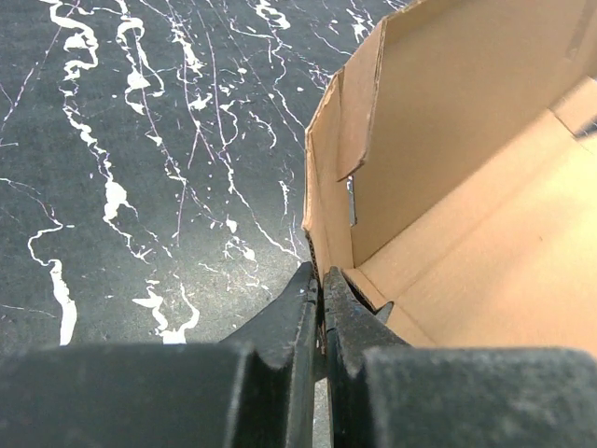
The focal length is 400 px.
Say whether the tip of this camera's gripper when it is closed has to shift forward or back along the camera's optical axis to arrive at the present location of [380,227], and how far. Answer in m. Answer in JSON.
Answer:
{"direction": "forward", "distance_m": 0.072}

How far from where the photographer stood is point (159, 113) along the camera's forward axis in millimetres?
286

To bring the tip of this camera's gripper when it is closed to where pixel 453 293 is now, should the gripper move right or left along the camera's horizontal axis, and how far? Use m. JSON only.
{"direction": "right", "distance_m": 0.081}

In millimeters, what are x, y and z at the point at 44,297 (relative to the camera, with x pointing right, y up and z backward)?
(-121, -35, -200)

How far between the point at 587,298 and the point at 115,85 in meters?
0.339

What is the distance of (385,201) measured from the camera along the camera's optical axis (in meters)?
0.209

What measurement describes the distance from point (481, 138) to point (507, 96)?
2.8 centimetres

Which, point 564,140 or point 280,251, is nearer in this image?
point 280,251

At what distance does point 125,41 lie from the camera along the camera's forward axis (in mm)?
327

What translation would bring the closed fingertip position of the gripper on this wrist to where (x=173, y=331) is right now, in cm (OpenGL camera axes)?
(-6.9, -3.3, -5.1)

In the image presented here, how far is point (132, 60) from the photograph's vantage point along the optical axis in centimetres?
31.5

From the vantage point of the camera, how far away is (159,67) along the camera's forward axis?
0.315 meters

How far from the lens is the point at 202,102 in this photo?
0.986 ft

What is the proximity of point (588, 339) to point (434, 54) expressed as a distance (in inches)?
7.04

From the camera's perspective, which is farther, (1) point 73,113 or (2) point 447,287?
(1) point 73,113

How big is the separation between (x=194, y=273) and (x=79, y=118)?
0.139 m

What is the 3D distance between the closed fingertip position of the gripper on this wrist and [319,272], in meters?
0.024

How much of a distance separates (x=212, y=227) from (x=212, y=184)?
3.3 cm

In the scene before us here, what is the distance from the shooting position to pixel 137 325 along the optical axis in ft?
0.653

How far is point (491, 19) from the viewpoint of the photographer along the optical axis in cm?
17.3

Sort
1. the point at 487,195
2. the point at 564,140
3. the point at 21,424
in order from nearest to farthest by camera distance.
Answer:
the point at 21,424
the point at 487,195
the point at 564,140

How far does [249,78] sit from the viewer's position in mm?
326

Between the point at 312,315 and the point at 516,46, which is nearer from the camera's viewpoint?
the point at 312,315

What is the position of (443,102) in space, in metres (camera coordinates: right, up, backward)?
(0.069, 0.058, -0.189)

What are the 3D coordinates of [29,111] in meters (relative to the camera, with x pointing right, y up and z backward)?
(-0.171, 0.071, -0.267)

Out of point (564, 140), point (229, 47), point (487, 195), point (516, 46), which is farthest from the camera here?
point (229, 47)

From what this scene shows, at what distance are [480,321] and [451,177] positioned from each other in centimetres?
8.9
